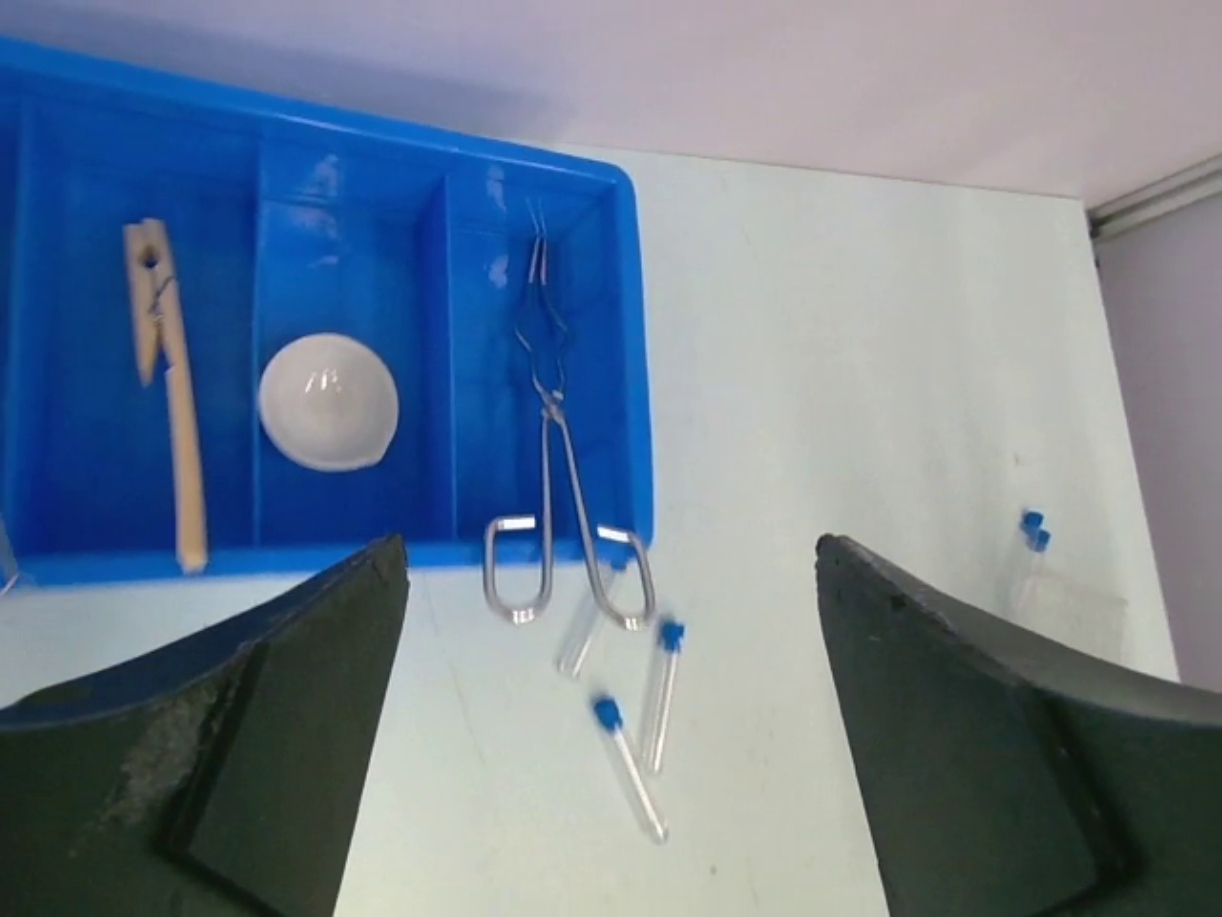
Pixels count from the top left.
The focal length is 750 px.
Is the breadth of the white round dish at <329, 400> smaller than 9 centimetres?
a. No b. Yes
b
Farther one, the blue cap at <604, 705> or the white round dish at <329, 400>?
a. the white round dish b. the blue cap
b
